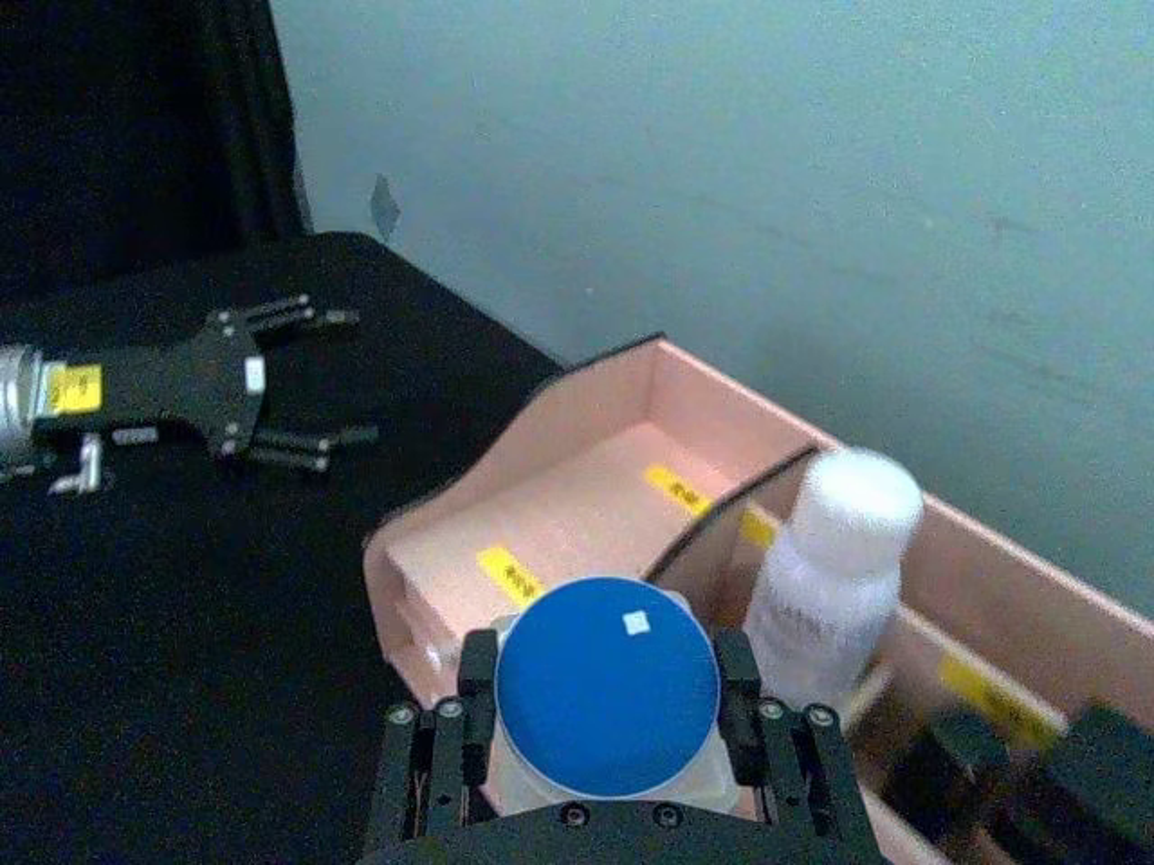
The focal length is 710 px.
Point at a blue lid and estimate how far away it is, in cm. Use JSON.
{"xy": [604, 687], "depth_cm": 14.9}
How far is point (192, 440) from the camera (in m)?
0.341
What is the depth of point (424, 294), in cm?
71.9
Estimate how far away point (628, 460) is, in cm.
39.1
